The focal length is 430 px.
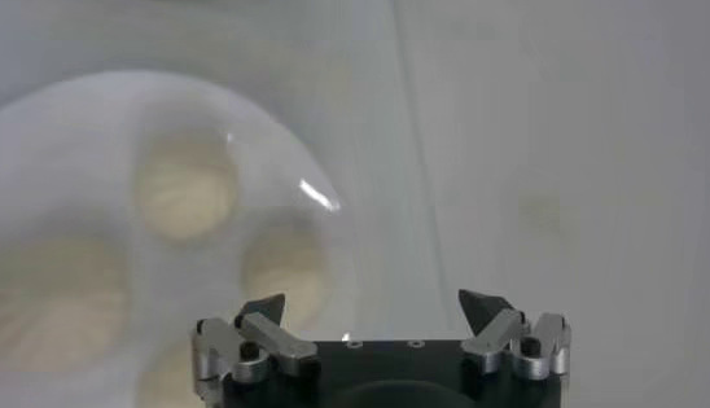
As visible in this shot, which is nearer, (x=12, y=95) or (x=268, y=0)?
(x=12, y=95)

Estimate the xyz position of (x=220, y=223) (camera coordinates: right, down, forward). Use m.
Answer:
(-0.110, 0.016, 0.351)

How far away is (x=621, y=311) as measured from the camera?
16.30 inches

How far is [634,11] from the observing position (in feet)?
1.305

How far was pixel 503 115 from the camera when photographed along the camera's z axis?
49.0 centimetres

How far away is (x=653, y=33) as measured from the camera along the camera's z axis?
15.25 inches

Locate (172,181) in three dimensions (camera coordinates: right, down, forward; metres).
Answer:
(-0.141, -0.017, 0.330)

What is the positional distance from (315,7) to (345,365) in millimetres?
420

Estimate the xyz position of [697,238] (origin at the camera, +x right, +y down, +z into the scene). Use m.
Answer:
(0.301, 0.031, 0.371)

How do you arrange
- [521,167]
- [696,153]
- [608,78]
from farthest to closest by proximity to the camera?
[521,167], [608,78], [696,153]

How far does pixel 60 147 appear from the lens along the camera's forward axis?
0.274 metres

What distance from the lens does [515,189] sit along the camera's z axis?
0.483m

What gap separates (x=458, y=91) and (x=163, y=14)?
13.25 inches

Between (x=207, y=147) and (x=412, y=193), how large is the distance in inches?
10.21

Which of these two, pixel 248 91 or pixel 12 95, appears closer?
pixel 12 95

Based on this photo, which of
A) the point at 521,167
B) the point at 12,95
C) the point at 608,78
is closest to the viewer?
the point at 12,95

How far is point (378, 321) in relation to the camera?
449mm

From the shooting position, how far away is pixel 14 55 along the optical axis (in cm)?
28.1

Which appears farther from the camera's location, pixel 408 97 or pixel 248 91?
pixel 408 97

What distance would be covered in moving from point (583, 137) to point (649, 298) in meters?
0.166

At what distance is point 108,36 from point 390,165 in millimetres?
304

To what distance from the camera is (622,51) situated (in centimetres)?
40.5

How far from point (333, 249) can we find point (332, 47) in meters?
0.227
